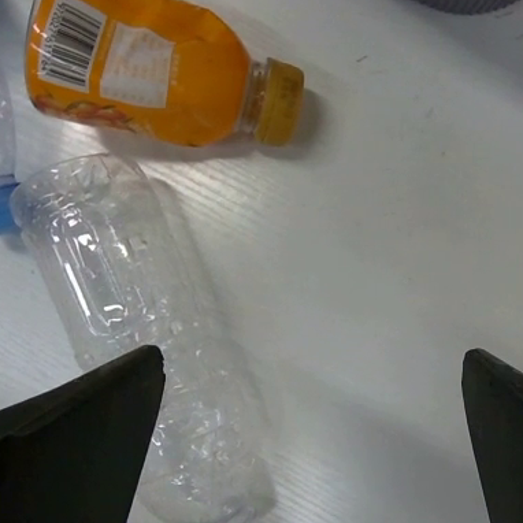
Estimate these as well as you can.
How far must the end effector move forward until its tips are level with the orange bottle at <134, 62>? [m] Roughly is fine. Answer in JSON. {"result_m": 0.13}
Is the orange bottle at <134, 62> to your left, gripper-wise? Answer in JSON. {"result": true}
